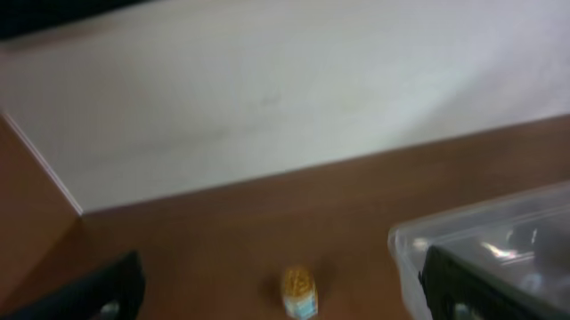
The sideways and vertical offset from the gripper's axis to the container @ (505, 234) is 262 millimeters to the right and 158 millimeters down.
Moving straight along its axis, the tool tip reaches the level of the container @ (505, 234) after 199 millimeters.
